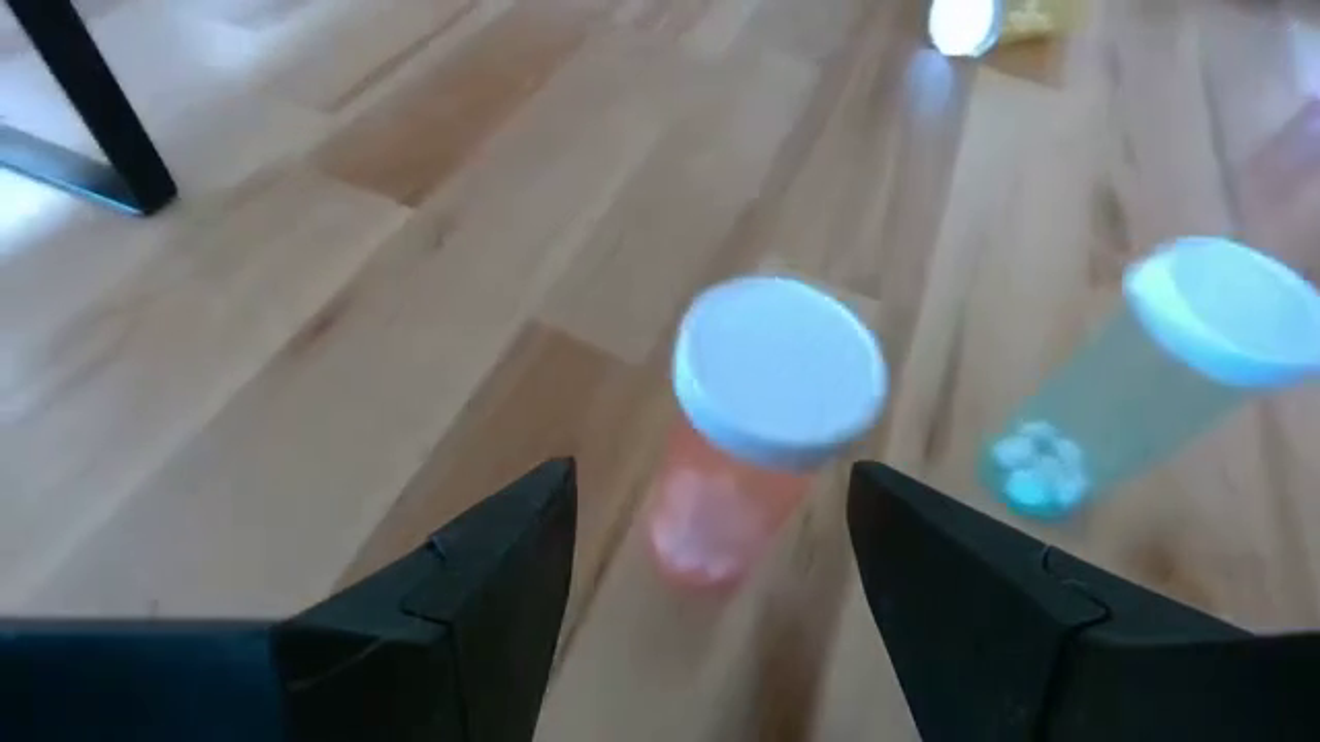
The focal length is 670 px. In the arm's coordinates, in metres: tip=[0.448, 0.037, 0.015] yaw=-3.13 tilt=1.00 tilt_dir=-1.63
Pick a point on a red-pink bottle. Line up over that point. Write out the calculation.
Red-pink bottle: at (757, 421)
Where the gripper would land: (725, 492)
Gap right in the image ~ -0.002 m
Gap up in the image ~ -0.007 m (measured in the arm's xy plane; from this camera angle, the point appears above the landing spot)
Image right, in the arm's axes = (cos(yaw), sin(yaw)) = (cos(-3.13), sin(-3.13)) = (-1.000, -0.012)
Image up, in the arm's axes = (-sin(yaw), cos(yaw)) = (0.012, -1.000)
Move = gap right * image right + gap up * image up = -0.002 * (-1.000, -0.012) + (-0.007) * (0.012, -1.000) = (0.002, 0.007) m
Goal = tip + move = (0.448, 0.037) + (0.002, 0.007) = (0.450, 0.044) m
Length of the move = sqrt(0.002**2 + 0.007**2) = 0.007 m
Lined up before moving (within 0.02 m)? 0.007 < 0.02, so yes
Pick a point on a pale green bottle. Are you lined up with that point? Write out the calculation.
Pale green bottle: at (1156, 372)
Where the gripper would land: (725, 492)
Gap right in the image ~ 0.067 m
Gap up in the image ~ 0.013 m
Image right, in the arm's axes = (cos(yaw), sin(yaw)) = (cos(-3.13), sin(-3.13)) = (-1.000, -0.012)
Image up, in the arm's axes = (-sin(yaw), cos(yaw)) = (0.012, -1.000)
Move = gap right * image right + gap up * image up = 0.067 * (-1.000, -0.012) + 0.013 * (0.012, -1.000) = (-0.067, -0.014) m
Goal = tip + move = (0.448, 0.037) + (-0.067, -0.014) = (0.381, 0.023) m
Length of the move = sqrt((-0.067)**2 + (-0.014)**2) = 0.068 m
Lined up (within 0.02 m)? 0.068 >= 0.02, so no
